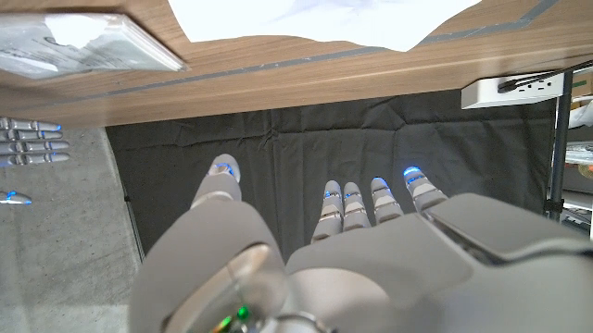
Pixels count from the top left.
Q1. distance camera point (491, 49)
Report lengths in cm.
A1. 30.4 cm

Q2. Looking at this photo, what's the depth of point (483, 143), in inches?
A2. 21.8 in

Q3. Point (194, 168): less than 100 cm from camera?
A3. yes

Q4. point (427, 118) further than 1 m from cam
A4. no

